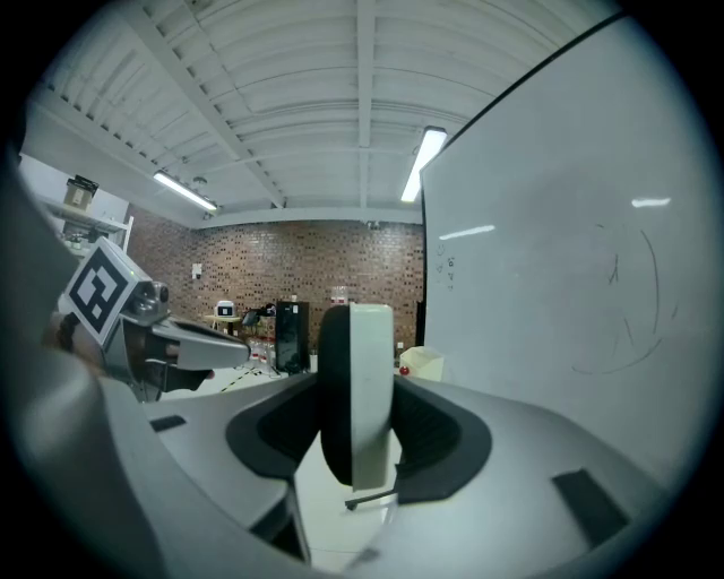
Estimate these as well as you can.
Is pixel (419, 250) less than 1.9 metres from the camera?
Nope.

Tell me the distance between the camera and pixel (479, 293).
Roughly 0.39 metres.

I want to know how far pixel (268, 191) is from the camera.
Roughly 2.32 metres.

7 metres — is pixel (249, 199) closer than that to the camera?
Yep.

When you look at this picture and think about how far things are from the camera, which would you say is nearer, pixel (379, 192) or pixel (312, 164)?
Pixel (312, 164).

